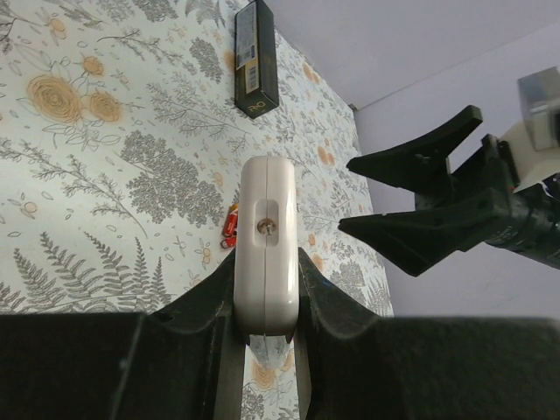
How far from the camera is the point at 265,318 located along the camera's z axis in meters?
0.088

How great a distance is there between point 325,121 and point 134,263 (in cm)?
57.4

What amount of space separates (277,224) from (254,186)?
0.045ft

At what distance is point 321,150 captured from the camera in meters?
0.685

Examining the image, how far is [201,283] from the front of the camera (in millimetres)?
98

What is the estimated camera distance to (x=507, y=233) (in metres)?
0.275

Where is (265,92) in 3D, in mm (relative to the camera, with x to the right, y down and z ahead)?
(-10, -160, 454)

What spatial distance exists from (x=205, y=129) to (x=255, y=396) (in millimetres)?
302

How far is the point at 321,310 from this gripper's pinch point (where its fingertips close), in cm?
7.1

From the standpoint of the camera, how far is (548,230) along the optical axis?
0.276m

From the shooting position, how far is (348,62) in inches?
32.39

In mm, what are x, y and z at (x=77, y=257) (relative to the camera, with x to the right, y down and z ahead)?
(-142, 32, 248)

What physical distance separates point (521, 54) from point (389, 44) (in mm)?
306

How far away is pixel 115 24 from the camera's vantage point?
0.336 m

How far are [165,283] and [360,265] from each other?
1.555 feet

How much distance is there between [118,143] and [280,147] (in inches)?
11.36

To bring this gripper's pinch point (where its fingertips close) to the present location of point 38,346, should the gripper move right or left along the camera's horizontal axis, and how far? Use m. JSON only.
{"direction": "left", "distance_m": 0.021}

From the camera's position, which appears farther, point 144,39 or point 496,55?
point 496,55

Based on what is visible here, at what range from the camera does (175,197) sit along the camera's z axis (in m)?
0.340

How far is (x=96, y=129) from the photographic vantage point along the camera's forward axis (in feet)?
0.947

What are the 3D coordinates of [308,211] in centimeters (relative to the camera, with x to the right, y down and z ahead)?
(5.8, -0.3, 56.5)

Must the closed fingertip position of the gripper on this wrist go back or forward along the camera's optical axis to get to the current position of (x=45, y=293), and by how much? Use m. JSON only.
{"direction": "forward", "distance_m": 0.075}

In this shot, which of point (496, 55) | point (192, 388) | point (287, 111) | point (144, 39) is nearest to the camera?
point (192, 388)

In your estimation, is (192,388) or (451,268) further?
(451,268)

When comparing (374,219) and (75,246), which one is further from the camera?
(374,219)

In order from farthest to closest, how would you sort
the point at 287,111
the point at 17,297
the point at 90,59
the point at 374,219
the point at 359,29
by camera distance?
the point at 359,29 > the point at 287,111 > the point at 90,59 > the point at 374,219 > the point at 17,297

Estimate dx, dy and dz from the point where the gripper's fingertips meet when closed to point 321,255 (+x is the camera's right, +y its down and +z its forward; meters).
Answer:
(0.080, 0.052, 0.412)
